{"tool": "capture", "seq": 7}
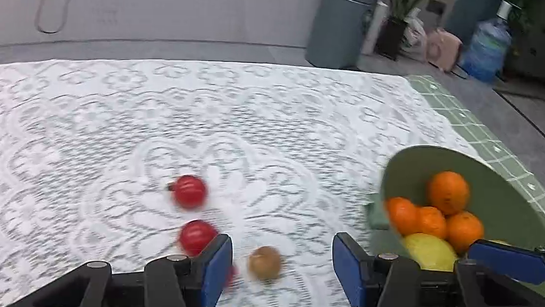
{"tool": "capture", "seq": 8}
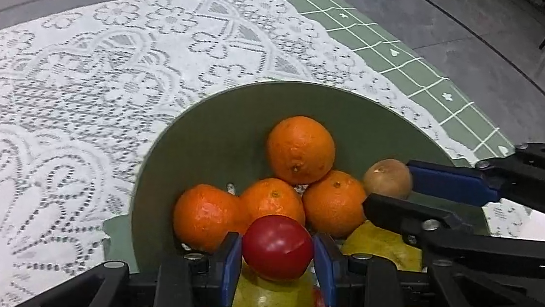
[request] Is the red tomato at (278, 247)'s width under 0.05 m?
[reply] yes
